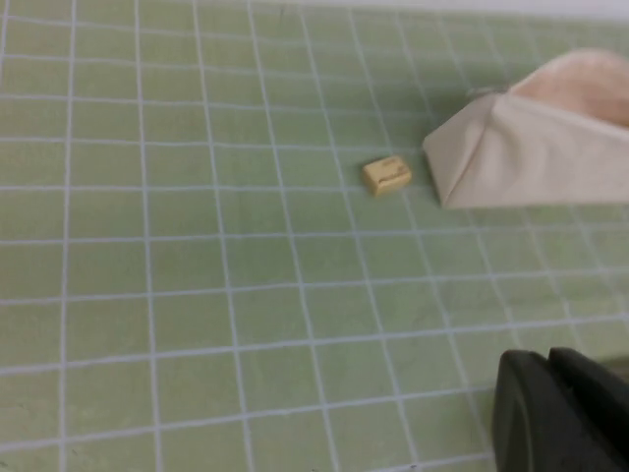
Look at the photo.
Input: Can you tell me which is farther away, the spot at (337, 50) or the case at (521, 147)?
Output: spot at (337, 50)
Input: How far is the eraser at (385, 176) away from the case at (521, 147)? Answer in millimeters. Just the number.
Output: 104
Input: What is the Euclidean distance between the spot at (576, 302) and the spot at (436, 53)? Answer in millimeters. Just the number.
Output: 279
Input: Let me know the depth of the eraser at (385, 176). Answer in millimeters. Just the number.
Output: 463
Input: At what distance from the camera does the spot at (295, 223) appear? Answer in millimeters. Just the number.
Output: 432
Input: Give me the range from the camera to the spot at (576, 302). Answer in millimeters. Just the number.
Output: 437
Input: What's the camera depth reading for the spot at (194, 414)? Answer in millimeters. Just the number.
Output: 345
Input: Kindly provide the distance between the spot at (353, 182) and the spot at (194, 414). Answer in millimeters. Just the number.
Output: 213
